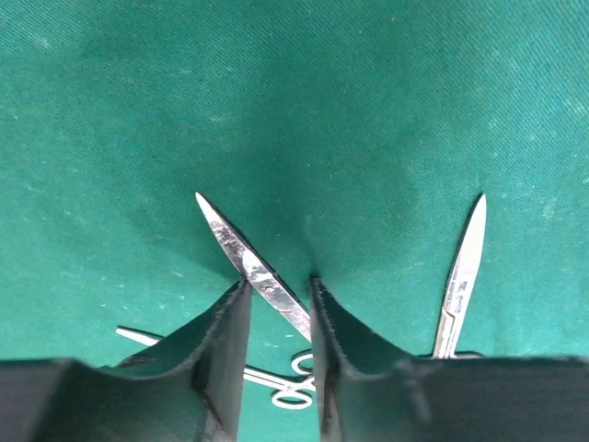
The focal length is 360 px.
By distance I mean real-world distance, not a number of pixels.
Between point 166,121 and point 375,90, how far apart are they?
5.7 centimetres

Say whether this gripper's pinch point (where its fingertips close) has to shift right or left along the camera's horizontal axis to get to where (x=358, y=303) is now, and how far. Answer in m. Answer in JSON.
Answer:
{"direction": "right", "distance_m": 0.033}

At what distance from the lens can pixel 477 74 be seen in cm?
8.7

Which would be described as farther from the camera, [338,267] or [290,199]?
[338,267]

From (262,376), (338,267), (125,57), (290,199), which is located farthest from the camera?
(262,376)

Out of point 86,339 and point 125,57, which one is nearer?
point 125,57

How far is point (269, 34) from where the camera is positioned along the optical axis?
8.2 centimetres

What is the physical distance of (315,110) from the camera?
9.5cm

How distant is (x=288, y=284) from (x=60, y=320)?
11.3cm

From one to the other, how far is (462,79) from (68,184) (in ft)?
0.389

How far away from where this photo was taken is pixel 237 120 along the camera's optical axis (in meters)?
0.097

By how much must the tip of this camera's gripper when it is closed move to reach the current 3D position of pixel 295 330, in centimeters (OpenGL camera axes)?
(0.6, -2.6, -2.2)

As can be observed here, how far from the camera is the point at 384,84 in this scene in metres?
0.090

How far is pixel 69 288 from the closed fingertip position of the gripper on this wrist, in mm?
90

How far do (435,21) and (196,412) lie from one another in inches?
3.71

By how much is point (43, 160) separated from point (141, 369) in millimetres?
78

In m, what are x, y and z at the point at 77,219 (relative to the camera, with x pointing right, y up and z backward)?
(-0.077, 0.002, -0.123)

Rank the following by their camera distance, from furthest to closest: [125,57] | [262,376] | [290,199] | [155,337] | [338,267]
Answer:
[262,376]
[155,337]
[338,267]
[290,199]
[125,57]

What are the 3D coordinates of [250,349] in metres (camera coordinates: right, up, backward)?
(-0.026, -0.064, -0.184)

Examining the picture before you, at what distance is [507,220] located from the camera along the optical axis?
12.0 cm

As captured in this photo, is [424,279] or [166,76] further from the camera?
[424,279]

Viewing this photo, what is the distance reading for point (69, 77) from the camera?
0.089 meters

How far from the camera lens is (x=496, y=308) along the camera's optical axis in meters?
0.156

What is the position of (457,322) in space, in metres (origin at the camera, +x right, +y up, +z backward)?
(0.072, -0.045, -0.162)

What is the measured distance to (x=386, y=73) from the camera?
3.46 inches

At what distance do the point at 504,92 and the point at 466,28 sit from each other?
0.021 m

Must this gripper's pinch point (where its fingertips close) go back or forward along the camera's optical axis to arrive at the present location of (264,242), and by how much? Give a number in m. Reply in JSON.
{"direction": "back", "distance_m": 0.018}
